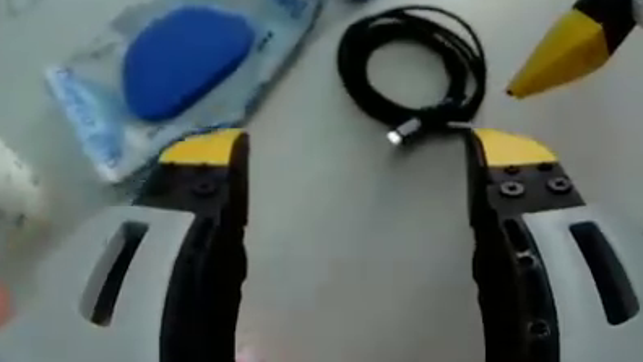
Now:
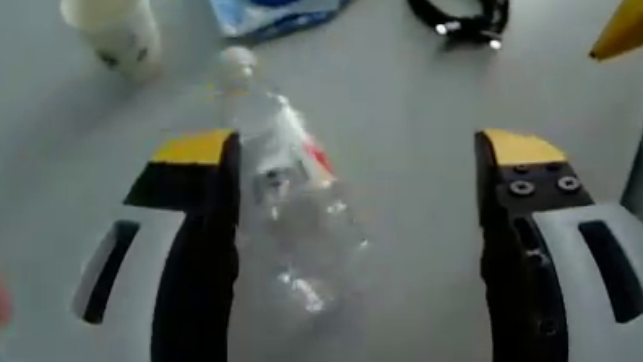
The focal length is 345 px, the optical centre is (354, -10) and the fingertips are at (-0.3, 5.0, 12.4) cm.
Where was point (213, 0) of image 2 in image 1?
[82, 128]
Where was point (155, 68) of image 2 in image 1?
[43, 225]
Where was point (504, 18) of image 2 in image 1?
[480, 90]
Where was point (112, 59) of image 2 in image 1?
out of view
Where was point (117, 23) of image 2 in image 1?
out of view
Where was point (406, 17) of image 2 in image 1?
[343, 106]
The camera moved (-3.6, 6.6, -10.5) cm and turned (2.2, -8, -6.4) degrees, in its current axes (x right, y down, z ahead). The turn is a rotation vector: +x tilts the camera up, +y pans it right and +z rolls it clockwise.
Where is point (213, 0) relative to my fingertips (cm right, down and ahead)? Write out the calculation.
Match in image 1: (82, 128)
Lens distortion: too large to triangulate
Depth by eye ≈ 27.5 cm
Right of the camera ≈ -11.9 cm
Down from the camera ≈ 0.8 cm
From the fingertips = (right, down, depth) - fingertips = (-11.9, 0.8, 27.5) - (-0.3, 5.0, 12.4) = (-11.6, -4.2, 15.1) cm
Between the fingers? no
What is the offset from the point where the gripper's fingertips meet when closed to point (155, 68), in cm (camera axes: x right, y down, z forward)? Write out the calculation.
Match in image 1: (43, 225)
Lens distortion: too large to triangulate
Depth by eye ≈ 23.4 cm
Right of the camera ≈ -15.7 cm
Down from the camera ≈ 6.1 cm
From the fingertips = (right, down, depth) - fingertips = (-15.7, 6.1, 23.4) - (-0.3, 5.0, 12.4) = (-15.4, 1.1, 11.0) cm
Between the fingers? no
